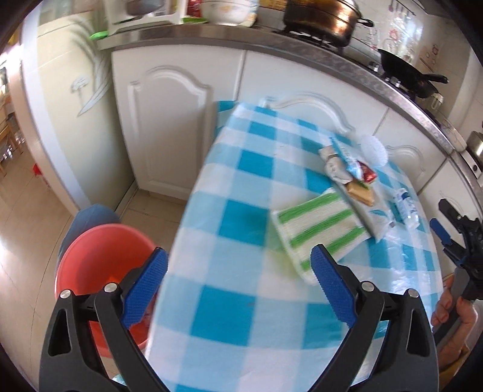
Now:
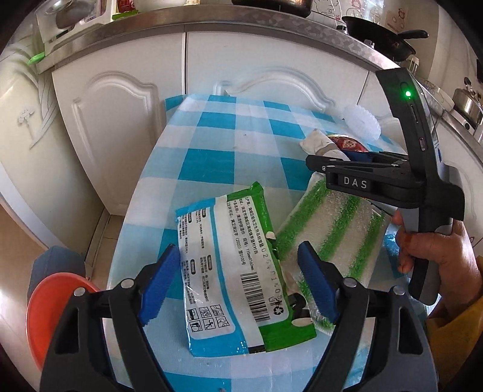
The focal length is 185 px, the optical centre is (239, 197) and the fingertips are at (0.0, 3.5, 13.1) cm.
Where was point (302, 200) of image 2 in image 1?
[315, 198]
